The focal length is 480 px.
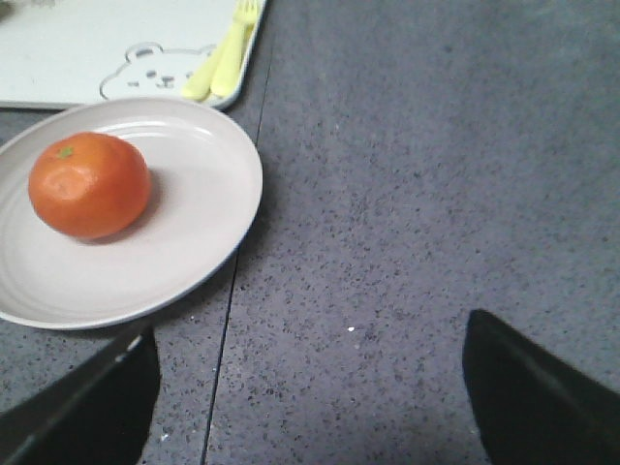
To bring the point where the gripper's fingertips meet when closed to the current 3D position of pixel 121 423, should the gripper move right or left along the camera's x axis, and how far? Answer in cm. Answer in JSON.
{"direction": "left", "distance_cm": 3.8}

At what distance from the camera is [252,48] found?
0.45 m

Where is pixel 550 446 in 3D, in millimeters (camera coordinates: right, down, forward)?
(39, 36, 78)

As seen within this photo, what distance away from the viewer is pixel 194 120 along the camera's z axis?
371 millimetres

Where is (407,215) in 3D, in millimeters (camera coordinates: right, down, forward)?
(69, -4, 328)

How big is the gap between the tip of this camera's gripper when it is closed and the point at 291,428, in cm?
14.7

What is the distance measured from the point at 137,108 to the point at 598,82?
1.273ft

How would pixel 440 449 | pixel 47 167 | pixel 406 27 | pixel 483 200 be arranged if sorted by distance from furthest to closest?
pixel 406 27, pixel 483 200, pixel 47 167, pixel 440 449

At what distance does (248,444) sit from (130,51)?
378mm

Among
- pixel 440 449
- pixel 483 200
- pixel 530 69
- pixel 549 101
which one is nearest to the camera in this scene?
pixel 440 449

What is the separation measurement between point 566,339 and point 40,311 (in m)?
0.30

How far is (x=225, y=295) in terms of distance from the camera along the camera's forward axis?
0.29 meters

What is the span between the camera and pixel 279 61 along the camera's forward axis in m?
0.45

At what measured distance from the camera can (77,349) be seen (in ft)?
0.90

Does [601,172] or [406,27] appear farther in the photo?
[406,27]

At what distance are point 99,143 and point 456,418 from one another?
259 millimetres

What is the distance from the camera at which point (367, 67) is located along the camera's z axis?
440 millimetres

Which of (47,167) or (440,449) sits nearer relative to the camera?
(440,449)

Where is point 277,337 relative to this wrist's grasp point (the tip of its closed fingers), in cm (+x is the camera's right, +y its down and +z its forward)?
(-2.0, 3.5, 15.8)

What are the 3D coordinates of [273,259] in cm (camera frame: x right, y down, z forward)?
(-2.2, 2.4, 30.9)

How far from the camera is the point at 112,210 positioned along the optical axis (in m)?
0.30

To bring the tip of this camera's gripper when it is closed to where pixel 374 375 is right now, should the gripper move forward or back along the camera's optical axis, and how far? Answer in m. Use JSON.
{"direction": "forward", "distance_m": 0.143}

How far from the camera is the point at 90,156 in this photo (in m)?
0.29

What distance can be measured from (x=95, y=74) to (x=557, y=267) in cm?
40.9

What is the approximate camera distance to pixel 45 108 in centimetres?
40.7

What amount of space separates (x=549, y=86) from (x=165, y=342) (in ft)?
1.21
